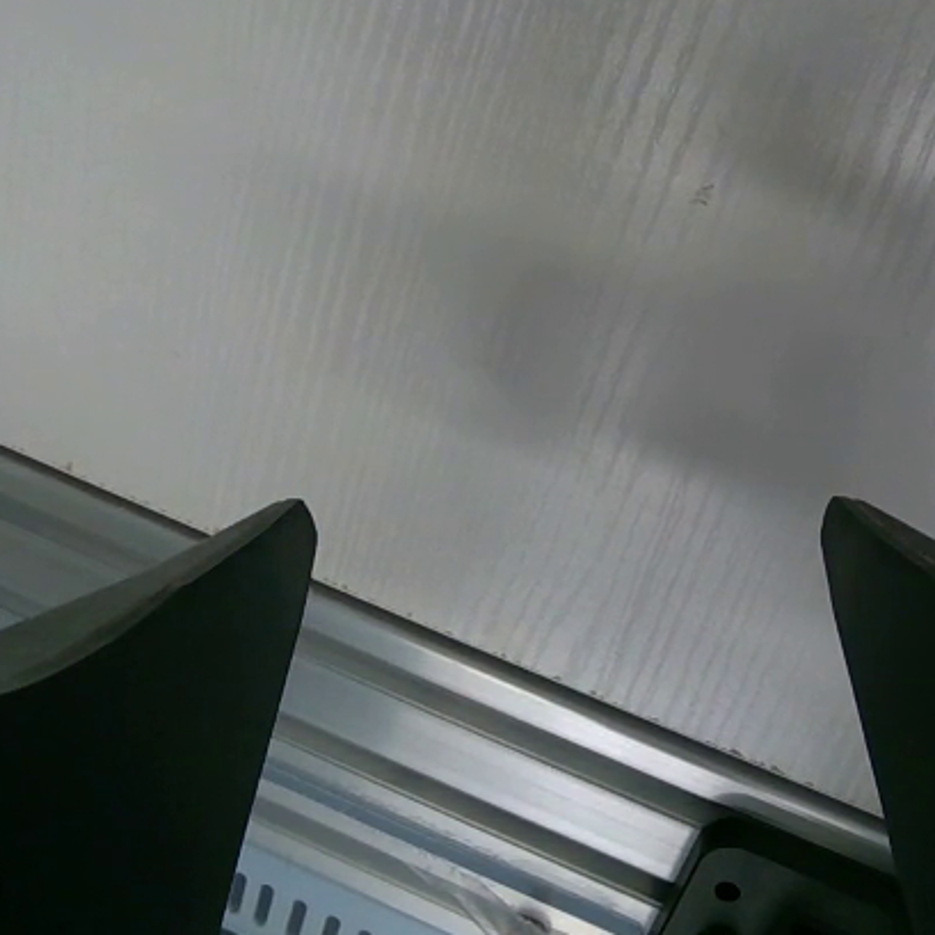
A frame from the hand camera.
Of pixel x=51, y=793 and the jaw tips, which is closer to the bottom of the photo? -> pixel x=51, y=793
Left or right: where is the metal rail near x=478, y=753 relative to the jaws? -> left
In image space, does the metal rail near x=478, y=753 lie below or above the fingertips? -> below
